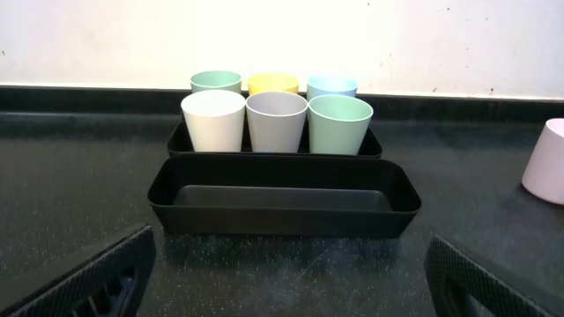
For this image, determine the depth of pixel column 253, row 40.
Looks like 43.7 cm.
What distance is there between pixel column 180, row 245 and pixel column 407, row 269?
About 21.4 cm.
Depth of pixel column 180, row 245 from the viewer?
The depth is 27.5 cm.
I want to know how far pixel column 190, row 54 is from the camera.
I'd say 44.7 cm.
quick check: pixel column 415, row 139 or pixel column 407, row 269 closer to cam?
Pixel column 407, row 269 is the nearer one.
What's the camera depth reading for pixel column 243, row 120?
Somewhere near 36.2 cm.
Let me know the depth of pixel column 502, row 241.
29.1 cm from the camera.
